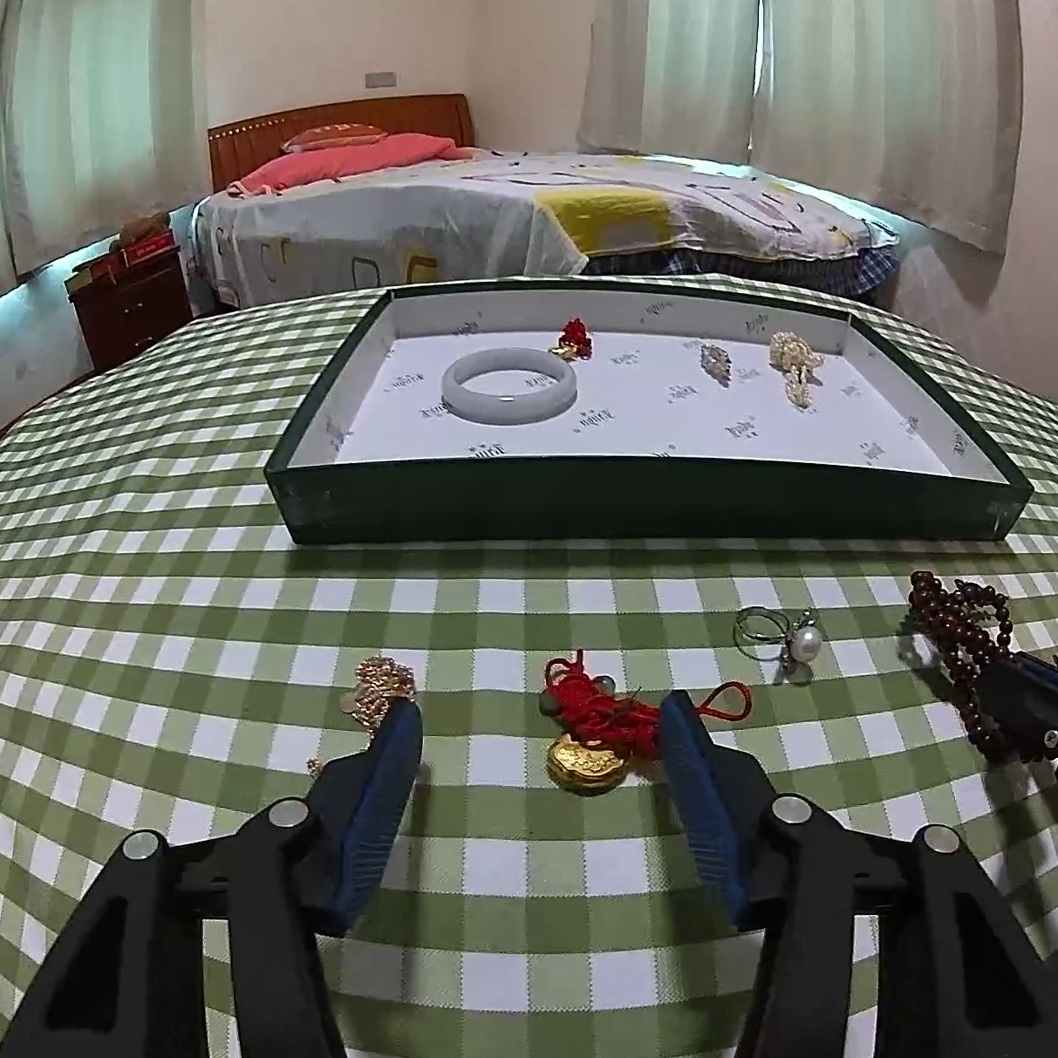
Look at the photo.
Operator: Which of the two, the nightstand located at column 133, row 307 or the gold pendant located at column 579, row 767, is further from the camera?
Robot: The nightstand
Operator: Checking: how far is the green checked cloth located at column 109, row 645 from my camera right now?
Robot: Roughly 15 centimetres
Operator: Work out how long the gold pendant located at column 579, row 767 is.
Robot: Roughly 2 centimetres
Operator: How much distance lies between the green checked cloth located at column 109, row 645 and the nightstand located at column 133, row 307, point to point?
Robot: Roughly 204 centimetres
